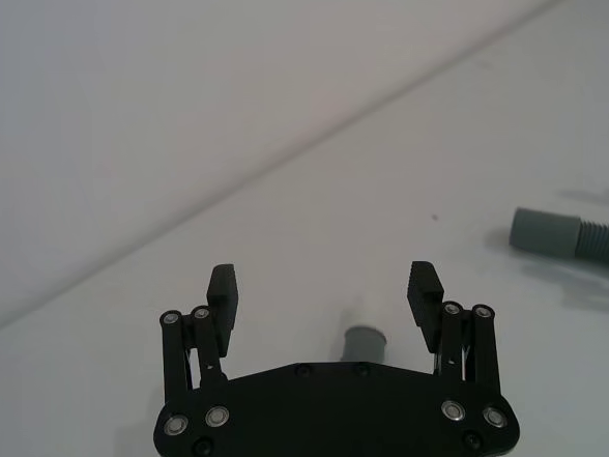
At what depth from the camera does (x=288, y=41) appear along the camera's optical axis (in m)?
0.345

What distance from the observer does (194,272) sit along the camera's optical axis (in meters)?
0.300

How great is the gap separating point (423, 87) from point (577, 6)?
321mm

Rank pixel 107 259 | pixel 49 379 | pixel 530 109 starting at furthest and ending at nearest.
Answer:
pixel 530 109 > pixel 107 259 > pixel 49 379

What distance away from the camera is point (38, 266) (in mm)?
294

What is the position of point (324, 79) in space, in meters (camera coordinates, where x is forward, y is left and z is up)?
(0.391, -0.019, 0.143)

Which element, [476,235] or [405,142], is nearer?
[476,235]

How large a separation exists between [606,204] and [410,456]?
1.085 feet

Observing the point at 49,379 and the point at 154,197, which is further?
the point at 154,197

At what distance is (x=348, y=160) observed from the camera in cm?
39.8

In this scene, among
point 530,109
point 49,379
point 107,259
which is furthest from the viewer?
point 530,109

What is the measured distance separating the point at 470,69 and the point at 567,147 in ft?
0.659

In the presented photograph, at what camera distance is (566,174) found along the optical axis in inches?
13.95

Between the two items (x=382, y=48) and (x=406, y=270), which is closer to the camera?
(x=406, y=270)

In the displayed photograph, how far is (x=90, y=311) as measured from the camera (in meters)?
0.279

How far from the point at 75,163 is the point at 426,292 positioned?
24.9 cm

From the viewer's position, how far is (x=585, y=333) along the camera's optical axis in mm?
238

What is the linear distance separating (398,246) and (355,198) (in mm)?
67

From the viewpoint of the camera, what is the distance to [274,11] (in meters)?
0.323

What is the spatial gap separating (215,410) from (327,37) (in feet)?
1.156

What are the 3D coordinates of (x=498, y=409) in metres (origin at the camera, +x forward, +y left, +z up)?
(0.096, -0.046, -0.043)

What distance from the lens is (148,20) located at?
26.7 centimetres

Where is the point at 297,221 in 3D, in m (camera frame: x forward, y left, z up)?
(0.335, 0.005, 0.006)
